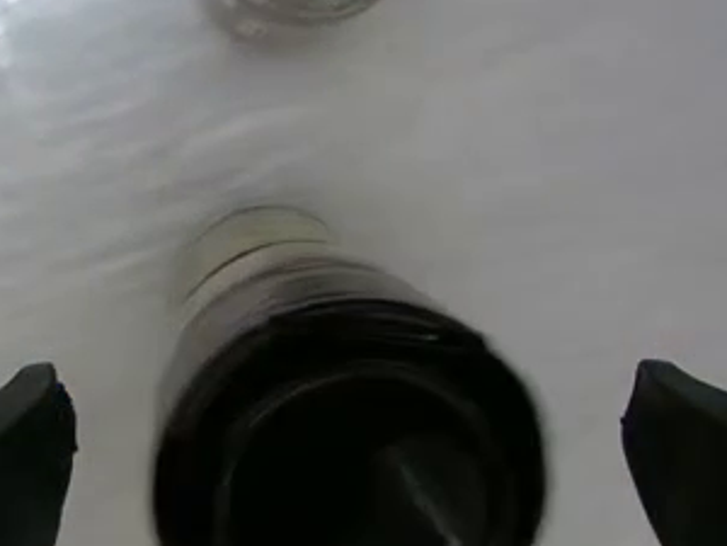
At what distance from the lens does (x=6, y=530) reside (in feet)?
0.260

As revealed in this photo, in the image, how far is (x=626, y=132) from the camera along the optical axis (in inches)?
7.74

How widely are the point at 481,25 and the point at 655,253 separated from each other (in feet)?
0.239

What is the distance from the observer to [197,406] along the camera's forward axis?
8.6cm

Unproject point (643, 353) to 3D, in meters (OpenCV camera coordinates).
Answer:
(0.071, 0.021, 0.211)

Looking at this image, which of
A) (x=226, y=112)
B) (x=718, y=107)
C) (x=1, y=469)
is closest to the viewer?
(x=1, y=469)

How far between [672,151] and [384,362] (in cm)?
13.8

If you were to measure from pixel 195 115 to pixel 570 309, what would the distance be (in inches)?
4.11

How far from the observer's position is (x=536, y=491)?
100mm

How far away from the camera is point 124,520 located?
189mm

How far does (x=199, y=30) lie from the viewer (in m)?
0.169

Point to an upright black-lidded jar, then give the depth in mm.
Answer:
(347, 479), 88 mm

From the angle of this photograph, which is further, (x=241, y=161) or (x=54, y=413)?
(x=241, y=161)

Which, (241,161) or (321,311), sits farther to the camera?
(241,161)

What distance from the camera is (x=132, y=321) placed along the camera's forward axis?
17.9 centimetres

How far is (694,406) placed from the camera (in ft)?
0.308

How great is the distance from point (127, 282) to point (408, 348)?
0.342 feet

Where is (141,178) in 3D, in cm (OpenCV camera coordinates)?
(-5.0, -2.1, 17.3)
